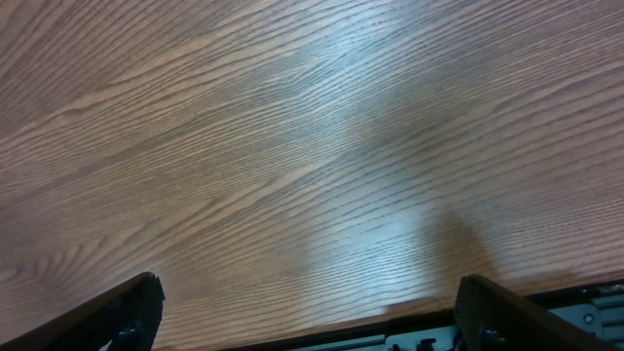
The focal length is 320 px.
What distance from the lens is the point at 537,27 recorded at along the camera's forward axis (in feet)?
0.85

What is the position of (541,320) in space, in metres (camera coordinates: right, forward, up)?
(0.048, 0.064, -0.030)

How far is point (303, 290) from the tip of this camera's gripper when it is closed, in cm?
30.4

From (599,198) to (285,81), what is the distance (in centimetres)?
31.1

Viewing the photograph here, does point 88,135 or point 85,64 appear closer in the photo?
point 85,64

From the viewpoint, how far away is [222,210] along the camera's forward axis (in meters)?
0.37

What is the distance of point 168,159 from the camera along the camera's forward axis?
1.197ft

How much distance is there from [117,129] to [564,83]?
452 millimetres

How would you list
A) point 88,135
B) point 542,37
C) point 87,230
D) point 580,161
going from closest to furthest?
1. point 542,37
2. point 580,161
3. point 88,135
4. point 87,230

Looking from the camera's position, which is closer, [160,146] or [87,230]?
[160,146]

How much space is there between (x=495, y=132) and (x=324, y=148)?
160mm

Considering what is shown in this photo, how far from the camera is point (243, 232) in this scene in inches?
14.70

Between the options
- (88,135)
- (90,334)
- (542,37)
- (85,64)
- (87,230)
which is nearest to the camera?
(90,334)

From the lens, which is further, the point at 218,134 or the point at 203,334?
the point at 203,334

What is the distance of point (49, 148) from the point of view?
1.295 ft

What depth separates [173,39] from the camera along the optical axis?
1.057 feet

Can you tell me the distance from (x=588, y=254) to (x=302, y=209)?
28.4cm

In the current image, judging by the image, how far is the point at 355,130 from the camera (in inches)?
12.30

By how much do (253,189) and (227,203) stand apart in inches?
1.51

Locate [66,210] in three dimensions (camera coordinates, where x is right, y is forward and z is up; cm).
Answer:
(-32.4, 41.9, -4.8)

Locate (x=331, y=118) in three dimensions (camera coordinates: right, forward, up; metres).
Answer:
(0.022, 0.313, 0.055)

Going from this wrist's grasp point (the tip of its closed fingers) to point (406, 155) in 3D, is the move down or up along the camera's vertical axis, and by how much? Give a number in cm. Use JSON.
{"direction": "up", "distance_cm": 5.3}

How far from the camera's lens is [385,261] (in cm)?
34.8

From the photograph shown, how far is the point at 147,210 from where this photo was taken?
1.285ft

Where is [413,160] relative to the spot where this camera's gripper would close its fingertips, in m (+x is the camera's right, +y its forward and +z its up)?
(0.103, 0.215, 0.048)

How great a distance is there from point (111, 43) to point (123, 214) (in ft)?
0.67

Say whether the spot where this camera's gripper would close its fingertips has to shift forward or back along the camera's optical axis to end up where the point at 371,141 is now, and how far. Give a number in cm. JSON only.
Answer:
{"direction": "forward", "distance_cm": 21.8}
